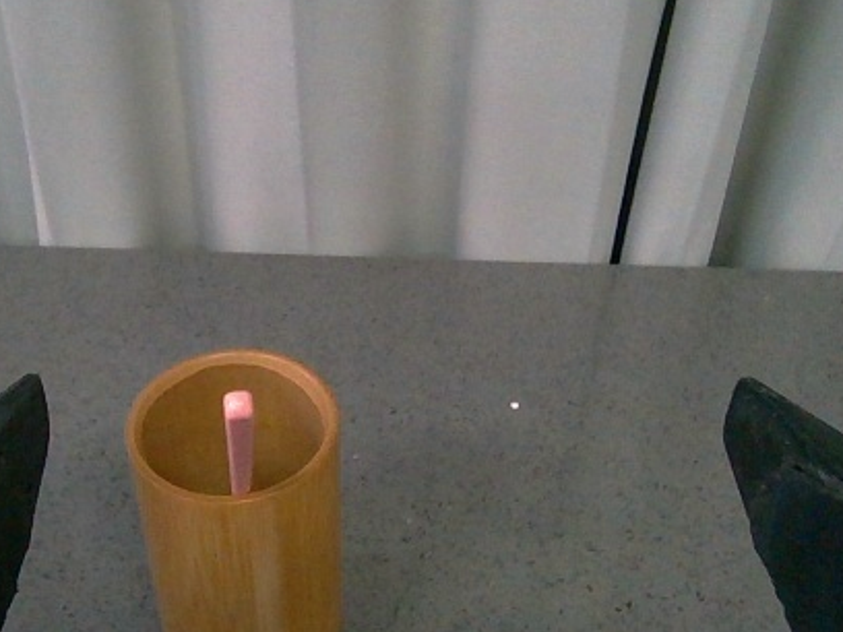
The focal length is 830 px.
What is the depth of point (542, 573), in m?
0.391
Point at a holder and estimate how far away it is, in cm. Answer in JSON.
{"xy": [234, 533], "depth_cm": 28.1}
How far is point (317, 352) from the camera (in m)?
0.540
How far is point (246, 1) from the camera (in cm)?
53.9
